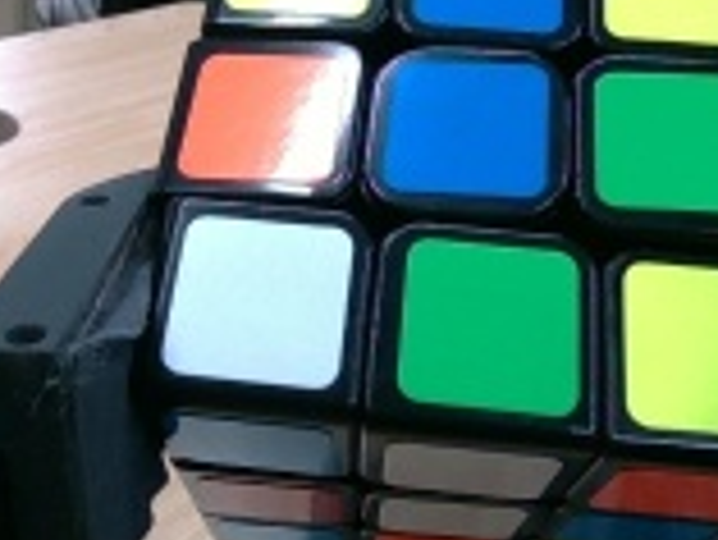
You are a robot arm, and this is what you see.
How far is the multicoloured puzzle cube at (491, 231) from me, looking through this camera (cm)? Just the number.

8.7

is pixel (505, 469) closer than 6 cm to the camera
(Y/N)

N

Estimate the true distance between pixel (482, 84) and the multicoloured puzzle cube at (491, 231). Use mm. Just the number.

16

